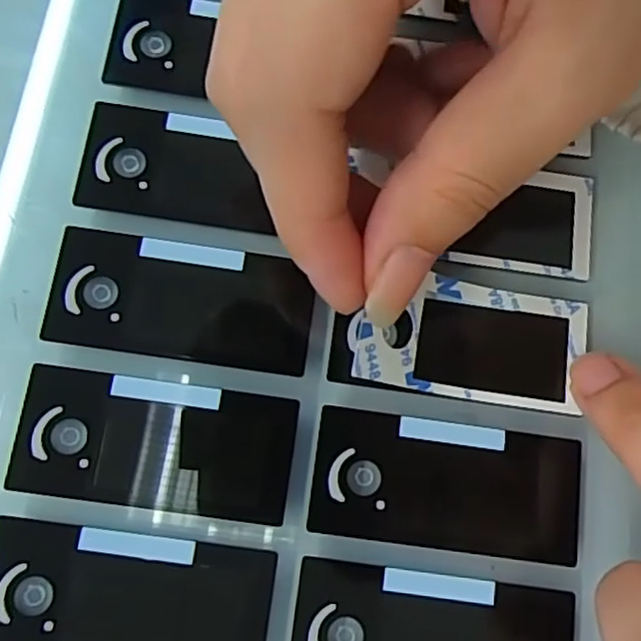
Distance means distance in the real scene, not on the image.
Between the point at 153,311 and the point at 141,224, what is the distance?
0.070 feet

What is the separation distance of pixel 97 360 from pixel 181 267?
2.8cm

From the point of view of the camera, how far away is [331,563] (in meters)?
0.14

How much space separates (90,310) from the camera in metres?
0.15

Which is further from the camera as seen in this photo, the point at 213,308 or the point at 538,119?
the point at 213,308

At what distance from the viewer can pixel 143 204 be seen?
0.512ft

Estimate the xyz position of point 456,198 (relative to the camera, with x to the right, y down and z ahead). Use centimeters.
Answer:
(2.5, -2.2, 12.0)

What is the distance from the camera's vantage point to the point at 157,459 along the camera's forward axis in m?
0.14

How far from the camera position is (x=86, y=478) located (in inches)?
5.56

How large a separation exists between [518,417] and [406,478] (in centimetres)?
3.0

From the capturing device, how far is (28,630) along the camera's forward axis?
134 mm

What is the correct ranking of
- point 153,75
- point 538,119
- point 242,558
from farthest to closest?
point 153,75 → point 242,558 → point 538,119

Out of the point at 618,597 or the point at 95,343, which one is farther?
the point at 95,343

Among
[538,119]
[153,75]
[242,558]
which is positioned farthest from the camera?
[153,75]

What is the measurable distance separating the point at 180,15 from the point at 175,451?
11.0 cm

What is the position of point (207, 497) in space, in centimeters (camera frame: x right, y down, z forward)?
(-2.5, 3.9, 14.2)

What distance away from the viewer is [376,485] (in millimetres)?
145

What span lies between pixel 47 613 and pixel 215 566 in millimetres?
35

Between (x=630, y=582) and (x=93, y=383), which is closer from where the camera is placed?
(x=630, y=582)

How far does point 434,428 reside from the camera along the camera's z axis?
0.15 m

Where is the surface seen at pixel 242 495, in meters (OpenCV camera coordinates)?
(-0.017, 0.038, 0.143)

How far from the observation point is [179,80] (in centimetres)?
16.4

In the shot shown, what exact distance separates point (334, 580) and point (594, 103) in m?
0.11
